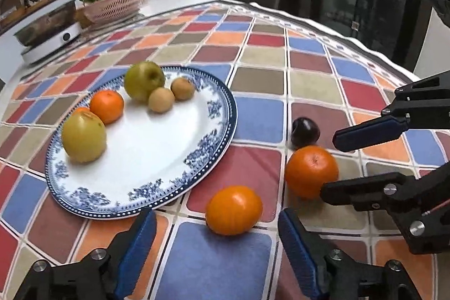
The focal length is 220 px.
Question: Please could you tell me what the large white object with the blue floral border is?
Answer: A plate.

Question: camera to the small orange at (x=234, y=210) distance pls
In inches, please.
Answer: 5.2 inches

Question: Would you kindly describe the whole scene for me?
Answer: A white plate with a blue floral border sits on a table covered in a multicoloured checked cloth, holding several round fruits in green, orange and brown. Two more orange fruits and a small dark one lie on the cloth beside it. Black gripper fingers reach in from the bottom and right of the view.

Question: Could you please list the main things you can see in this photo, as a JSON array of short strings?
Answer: ["white plate with blue floral pattern", "orange citrus fruits", "greenish-yellow round fruits", "small brown round fruits", "small dark round fruit", "multicoloured checked tablecloth", "black gripper fingers", "pink basket"]

